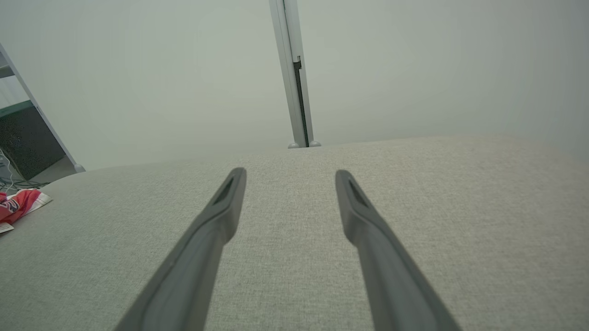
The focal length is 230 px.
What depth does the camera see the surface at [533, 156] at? 29.1 cm
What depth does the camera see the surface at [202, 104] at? 71.2 cm
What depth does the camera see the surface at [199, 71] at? 66.0 cm
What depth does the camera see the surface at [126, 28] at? 62.7 cm
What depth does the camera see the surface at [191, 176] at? 38.5 cm
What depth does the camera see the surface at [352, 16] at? 53.5 cm
